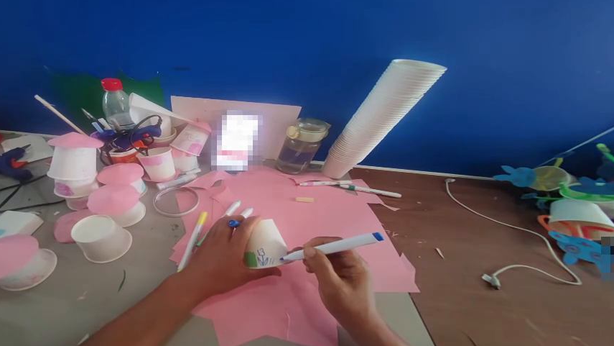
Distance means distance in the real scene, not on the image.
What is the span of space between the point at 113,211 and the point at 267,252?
0.233 metres

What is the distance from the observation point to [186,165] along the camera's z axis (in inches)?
16.87

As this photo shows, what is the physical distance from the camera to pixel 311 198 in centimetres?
48.2

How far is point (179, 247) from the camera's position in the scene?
31.9cm

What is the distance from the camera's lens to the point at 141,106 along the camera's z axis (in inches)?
13.20

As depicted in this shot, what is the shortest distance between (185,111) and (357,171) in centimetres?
44.5

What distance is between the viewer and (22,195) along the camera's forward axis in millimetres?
282

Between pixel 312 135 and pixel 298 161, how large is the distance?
0.090 m

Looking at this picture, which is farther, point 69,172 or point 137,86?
point 137,86

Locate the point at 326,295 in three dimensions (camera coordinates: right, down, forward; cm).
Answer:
(1.6, 16.4, 26.1)

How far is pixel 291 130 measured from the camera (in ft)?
1.464

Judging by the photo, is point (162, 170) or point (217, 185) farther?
point (217, 185)

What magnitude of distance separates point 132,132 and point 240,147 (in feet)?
0.699

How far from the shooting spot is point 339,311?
0.261 metres

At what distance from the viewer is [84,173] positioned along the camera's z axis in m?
0.264

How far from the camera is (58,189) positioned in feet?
0.848

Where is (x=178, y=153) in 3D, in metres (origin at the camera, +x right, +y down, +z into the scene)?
(-0.247, -0.049, 0.403)

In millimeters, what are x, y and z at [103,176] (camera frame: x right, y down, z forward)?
(-329, 11, 297)

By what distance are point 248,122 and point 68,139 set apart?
32.1cm

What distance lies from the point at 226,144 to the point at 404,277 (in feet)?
1.332

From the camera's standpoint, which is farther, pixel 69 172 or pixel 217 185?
pixel 217 185
